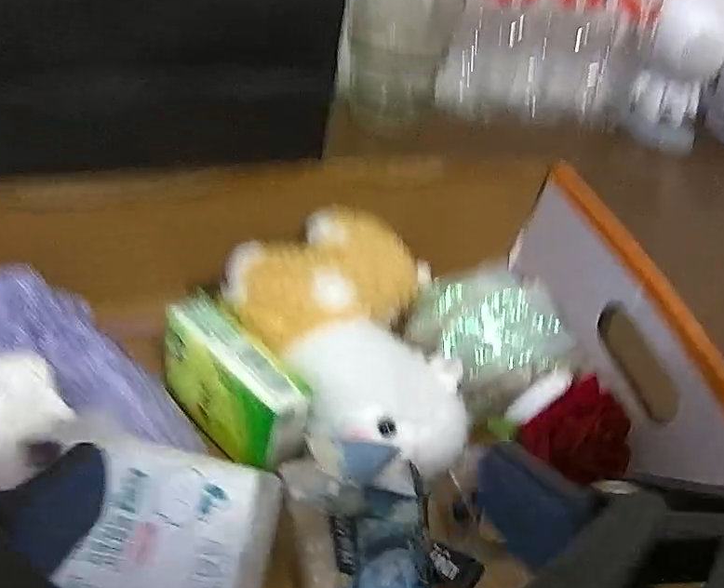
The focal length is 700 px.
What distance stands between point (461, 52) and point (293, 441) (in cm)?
37.8

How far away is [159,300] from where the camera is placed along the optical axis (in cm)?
34.0

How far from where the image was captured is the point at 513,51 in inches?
21.09

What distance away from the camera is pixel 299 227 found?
33.8cm

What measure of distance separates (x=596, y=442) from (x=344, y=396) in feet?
0.355

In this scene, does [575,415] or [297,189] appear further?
[297,189]

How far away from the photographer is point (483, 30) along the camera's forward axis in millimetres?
510

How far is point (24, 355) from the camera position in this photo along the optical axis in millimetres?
246

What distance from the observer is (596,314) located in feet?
1.102

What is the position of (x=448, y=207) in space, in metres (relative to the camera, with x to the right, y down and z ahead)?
(0.045, -0.045, 0.359)

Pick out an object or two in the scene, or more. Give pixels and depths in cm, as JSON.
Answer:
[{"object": "box", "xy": [624, 254], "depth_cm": 31.8}]

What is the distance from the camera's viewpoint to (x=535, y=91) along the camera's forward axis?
22.89 inches

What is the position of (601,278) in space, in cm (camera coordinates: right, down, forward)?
(12.0, -0.7, 33.4)

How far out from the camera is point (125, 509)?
20.3 centimetres

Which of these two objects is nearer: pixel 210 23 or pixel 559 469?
pixel 559 469

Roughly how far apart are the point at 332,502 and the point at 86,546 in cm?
8.2

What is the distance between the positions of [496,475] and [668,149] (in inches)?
21.76

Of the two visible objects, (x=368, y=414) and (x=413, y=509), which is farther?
(x=368, y=414)
